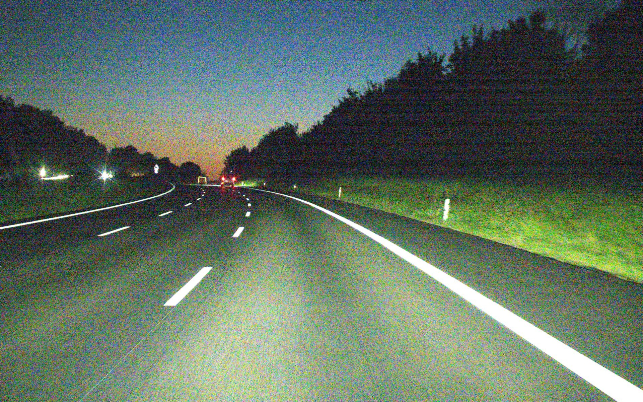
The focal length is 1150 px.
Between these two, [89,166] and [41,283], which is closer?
[41,283]

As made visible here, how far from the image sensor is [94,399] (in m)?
8.12

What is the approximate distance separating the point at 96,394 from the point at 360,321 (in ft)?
16.0

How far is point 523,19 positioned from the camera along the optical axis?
212 feet

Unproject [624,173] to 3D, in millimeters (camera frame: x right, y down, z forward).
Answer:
(8849, -682, 33294)

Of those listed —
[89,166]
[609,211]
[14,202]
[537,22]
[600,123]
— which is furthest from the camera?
[89,166]

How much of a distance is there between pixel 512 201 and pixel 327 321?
28.9m

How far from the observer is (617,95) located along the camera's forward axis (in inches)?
1359

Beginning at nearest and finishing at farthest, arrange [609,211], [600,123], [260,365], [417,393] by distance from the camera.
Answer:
[417,393] < [260,365] < [609,211] < [600,123]

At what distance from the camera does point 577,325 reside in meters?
12.5

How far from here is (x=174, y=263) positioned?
69.8 ft

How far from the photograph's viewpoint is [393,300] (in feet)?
49.2

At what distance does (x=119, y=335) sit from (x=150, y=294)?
420cm

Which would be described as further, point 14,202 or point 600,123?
point 14,202

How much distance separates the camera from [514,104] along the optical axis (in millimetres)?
53419

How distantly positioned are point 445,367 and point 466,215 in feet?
105

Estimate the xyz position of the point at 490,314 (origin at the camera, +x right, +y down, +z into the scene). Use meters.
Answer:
(1.99, 1.36, 13.37)

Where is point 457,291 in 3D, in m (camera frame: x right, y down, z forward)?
(1.94, 1.33, 16.18)

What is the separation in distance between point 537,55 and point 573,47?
132 inches

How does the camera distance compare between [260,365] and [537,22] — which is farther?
[537,22]

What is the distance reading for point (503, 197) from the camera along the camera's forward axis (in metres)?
42.7

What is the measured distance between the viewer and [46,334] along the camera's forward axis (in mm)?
11497

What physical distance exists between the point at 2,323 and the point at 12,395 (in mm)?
4283
